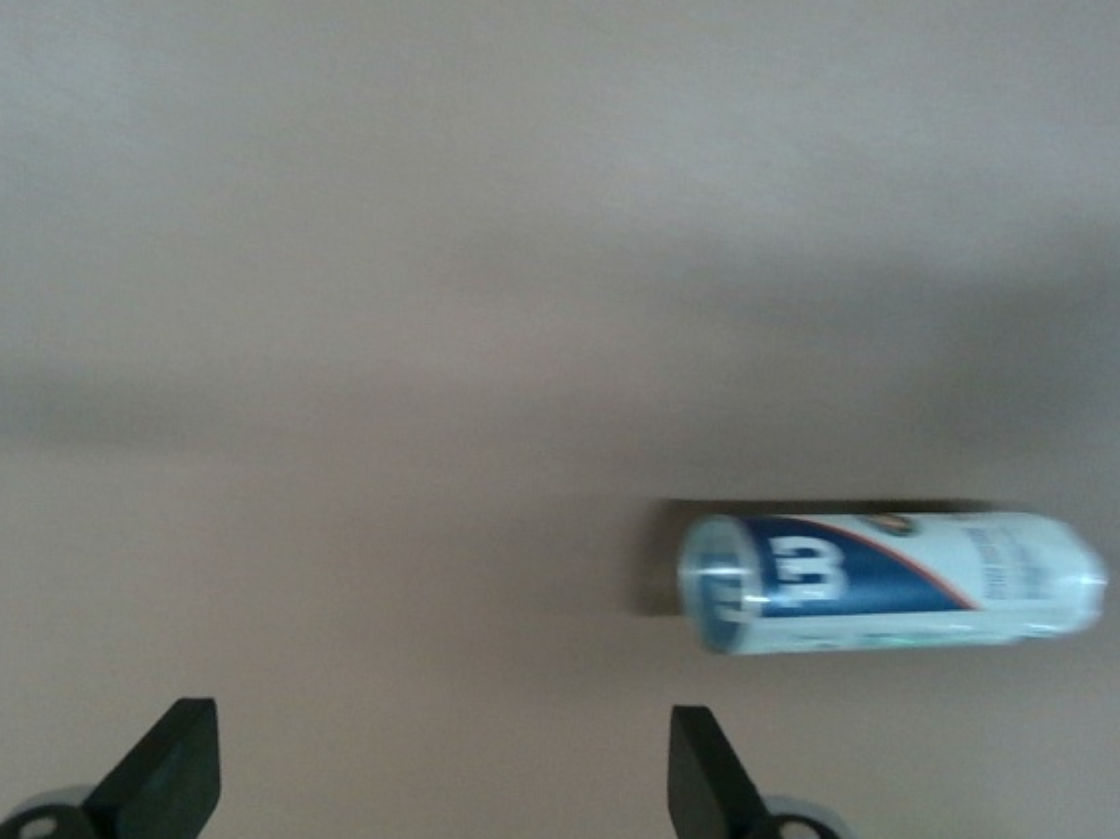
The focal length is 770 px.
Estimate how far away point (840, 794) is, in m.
0.530
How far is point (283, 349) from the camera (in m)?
0.367
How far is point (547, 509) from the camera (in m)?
0.419
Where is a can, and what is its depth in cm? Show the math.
Location: (893, 578)
Edge pixels: (891, 512), (893, 647)
Size in the image = √((893 − 891)² + (647 − 512)²) = 135 px
Real size ≈ 6.5 cm
Distance = focal length × real size ÷ size in the image = 770 × 6.5 ÷ 135 = 37.1 cm
